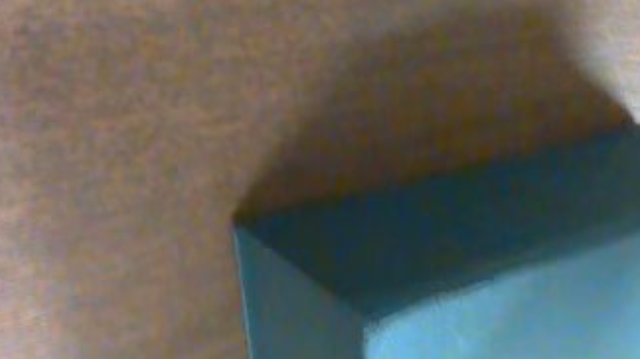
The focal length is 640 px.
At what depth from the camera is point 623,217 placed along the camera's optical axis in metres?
0.180

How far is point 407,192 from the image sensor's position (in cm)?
22.6

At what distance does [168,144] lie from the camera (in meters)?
0.195

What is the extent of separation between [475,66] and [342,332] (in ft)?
0.433

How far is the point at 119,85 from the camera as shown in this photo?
185mm

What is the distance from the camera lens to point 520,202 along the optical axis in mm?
202

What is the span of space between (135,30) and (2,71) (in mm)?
35

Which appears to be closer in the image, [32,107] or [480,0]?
[32,107]

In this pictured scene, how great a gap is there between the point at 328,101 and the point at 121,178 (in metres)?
0.070

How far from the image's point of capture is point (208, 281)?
210 mm

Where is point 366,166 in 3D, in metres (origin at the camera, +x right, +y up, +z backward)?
(0.017, 0.004, -0.228)

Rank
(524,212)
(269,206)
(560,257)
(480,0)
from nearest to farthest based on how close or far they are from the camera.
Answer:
1. (560,257)
2. (524,212)
3. (269,206)
4. (480,0)

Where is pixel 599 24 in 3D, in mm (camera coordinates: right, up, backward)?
(119, 66, -266)

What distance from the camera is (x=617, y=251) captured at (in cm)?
17.5

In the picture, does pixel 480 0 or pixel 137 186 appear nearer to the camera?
pixel 137 186

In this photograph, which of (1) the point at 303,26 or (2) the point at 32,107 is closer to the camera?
(2) the point at 32,107

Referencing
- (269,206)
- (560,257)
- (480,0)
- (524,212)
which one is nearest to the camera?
(560,257)

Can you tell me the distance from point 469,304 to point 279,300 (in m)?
0.058

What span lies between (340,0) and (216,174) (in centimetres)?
6.9

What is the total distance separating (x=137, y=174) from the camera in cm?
19.3

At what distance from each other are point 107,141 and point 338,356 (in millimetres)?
90

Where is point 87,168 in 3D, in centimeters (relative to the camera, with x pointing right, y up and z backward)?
(-6.5, 0.3, -18.6)

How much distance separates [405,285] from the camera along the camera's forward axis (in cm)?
15.1
